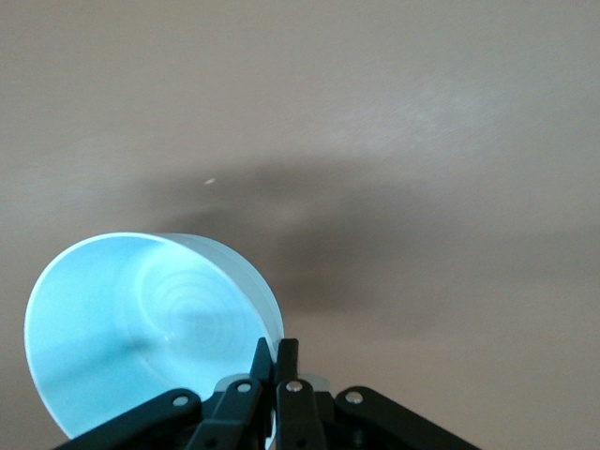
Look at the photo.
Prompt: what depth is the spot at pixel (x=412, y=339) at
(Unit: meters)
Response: 0.282 m from the camera.

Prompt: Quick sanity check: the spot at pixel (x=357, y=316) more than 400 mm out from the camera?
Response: No.

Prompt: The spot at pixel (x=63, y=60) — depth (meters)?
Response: I'd estimate 0.273 m.

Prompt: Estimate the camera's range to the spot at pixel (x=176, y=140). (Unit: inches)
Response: The spot at pixel (x=176, y=140) sits about 10.8 in away.

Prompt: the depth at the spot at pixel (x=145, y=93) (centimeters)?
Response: About 27.1 cm from the camera.

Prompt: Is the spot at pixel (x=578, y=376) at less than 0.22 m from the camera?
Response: No.

